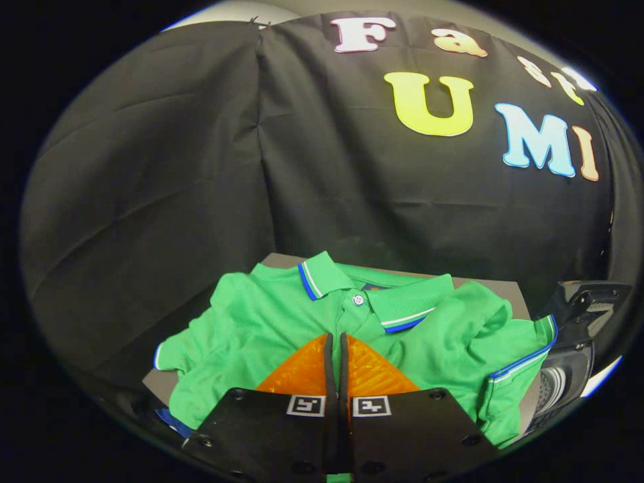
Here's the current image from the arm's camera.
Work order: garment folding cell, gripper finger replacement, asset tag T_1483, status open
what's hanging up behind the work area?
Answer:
Black fabric with colourful letters on it
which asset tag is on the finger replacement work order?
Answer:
The asset tag is T_1483.
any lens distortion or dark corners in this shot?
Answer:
Yes, it has a wide fisheye look, with the corners blacked out around a rounded image area.
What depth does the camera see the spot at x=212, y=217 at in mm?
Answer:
Around 612 millimetres.
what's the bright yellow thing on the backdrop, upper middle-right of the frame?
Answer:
It's a large cut-out letter U.
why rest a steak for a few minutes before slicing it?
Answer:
Resting helps the meat hold on to its juices, so less runs out when you cut it.
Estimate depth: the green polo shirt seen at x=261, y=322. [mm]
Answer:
Around 194 millimetres.
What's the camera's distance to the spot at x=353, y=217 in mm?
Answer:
Around 801 millimetres.
